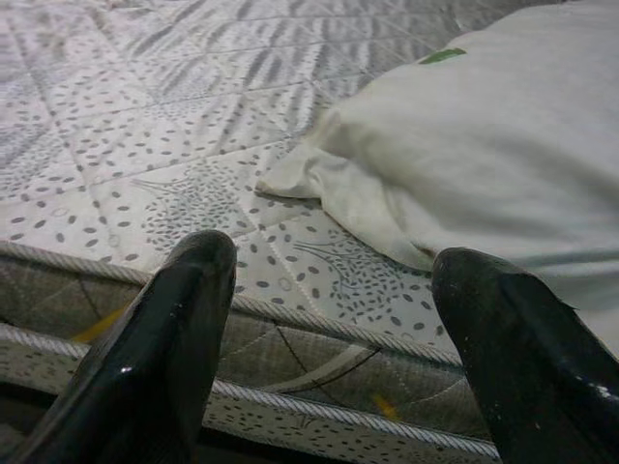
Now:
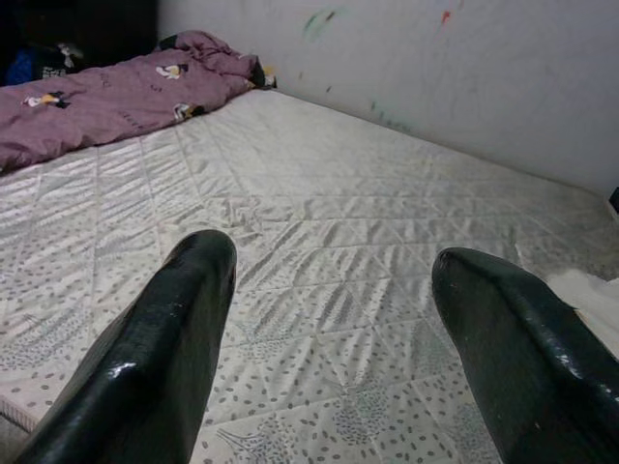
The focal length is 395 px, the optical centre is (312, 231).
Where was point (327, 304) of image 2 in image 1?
[251, 66]
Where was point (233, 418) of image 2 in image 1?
[150, 168]
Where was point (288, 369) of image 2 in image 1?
[214, 122]
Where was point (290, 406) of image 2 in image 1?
[222, 152]
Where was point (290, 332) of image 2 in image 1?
[210, 91]
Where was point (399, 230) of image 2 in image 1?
[327, 5]
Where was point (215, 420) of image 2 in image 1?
[126, 173]
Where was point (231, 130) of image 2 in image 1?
out of view
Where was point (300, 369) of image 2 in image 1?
[229, 121]
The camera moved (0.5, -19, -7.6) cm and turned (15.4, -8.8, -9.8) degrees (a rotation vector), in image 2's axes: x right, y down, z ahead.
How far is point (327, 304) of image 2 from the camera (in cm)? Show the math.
Same point in image 1: (251, 66)
Lens distortion: small
Corrected for the turn = (251, 66) rotated by (-15.4, 8.8, 9.8) degrees = (332, 179)
Parallax in y = 179 − 304 = -125 px
Pixels from centre = 179 − 231 = -52 px
Depth = (focal length × move down − pixels from centre × move ahead) ÷ parallax = (395 × (-19) − (-52) × (-7.6)) ÷ (-125) = (-7505 − 395.2) ÷ (-125) = -7900.2 ÷ (-125) = 63.2 cm
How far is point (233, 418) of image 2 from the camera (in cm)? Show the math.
Same point in image 1: (150, 168)
Lens distortion: small
Corrected for the turn = (150, 168) rotated by (-15.4, 8.8, 9.8) degrees = (222, 255)
Parallax in y = 255 − 418 = -163 px
Pixels from centre = 255 − 231 = 24 px
Depth = (focal length × move down − pixels from centre × move ahead) ÷ parallax = (395 × (-19) − 24 × (-7.6)) ÷ (-163) = (-7505 − (-182.4)) ÷ (-163) = -7322.6 ÷ (-163) = 44.9 cm
